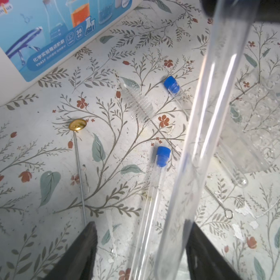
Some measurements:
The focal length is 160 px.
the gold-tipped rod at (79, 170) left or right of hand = left
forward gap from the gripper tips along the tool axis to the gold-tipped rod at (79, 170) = 8cm
